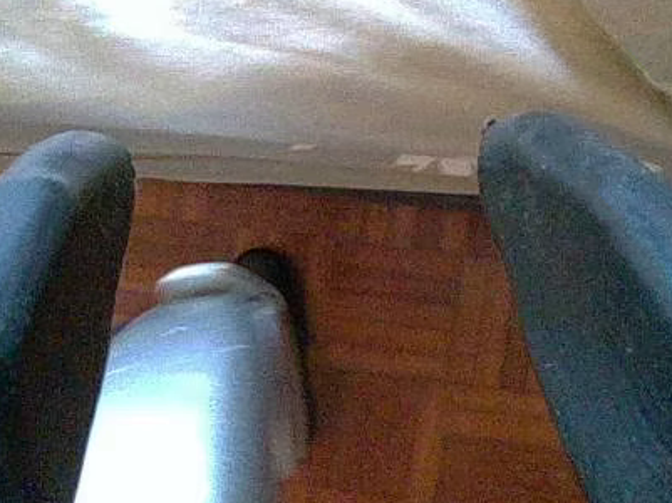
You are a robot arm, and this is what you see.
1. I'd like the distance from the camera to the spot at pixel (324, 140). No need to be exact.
Close to 29 centimetres.
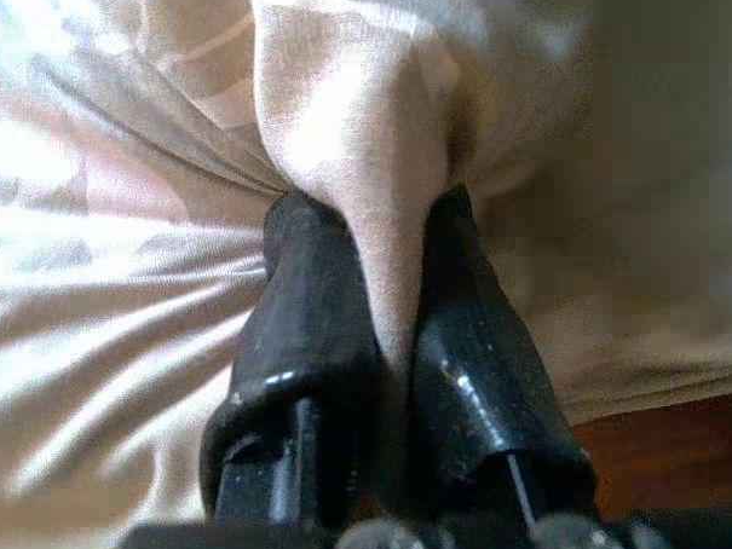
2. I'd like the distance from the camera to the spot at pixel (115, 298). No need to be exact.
Close to 10 centimetres.
